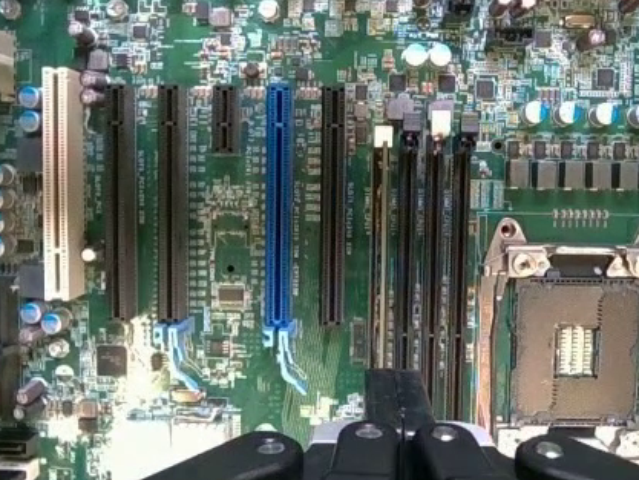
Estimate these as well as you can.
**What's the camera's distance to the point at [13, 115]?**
23.3 cm.

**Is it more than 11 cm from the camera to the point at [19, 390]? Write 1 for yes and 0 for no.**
1

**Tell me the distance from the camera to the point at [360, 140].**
22.7 cm.

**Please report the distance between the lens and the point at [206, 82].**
22.9 cm.

